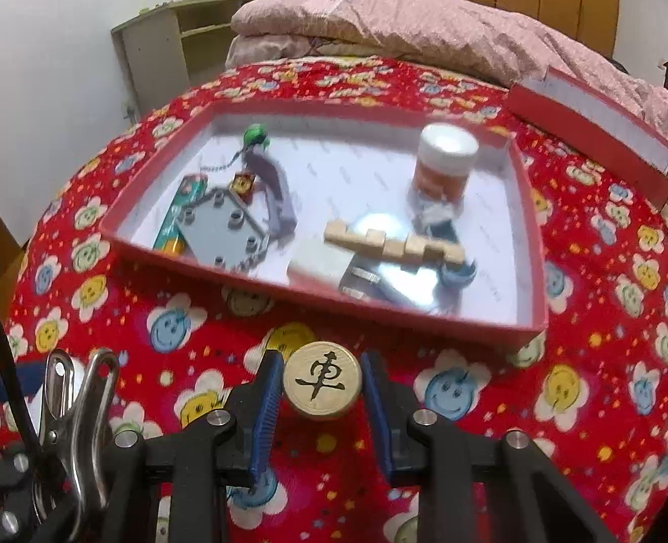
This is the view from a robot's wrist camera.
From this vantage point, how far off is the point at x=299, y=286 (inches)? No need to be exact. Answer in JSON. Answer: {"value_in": 6}
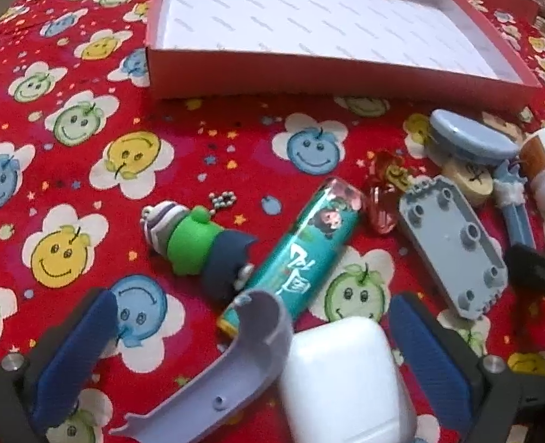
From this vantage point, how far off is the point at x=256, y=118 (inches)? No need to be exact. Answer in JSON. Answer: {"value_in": 6}
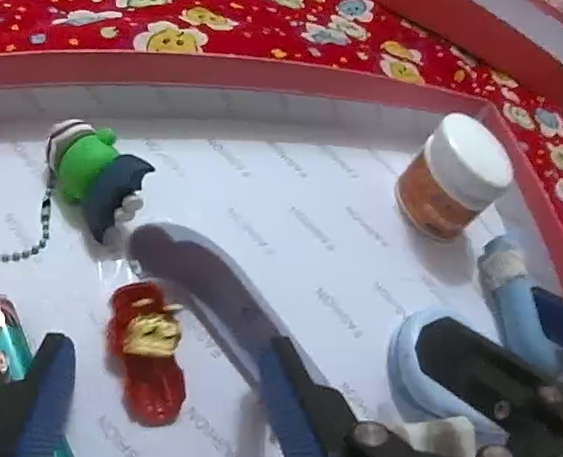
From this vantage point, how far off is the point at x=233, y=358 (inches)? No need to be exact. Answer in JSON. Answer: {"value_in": 5}
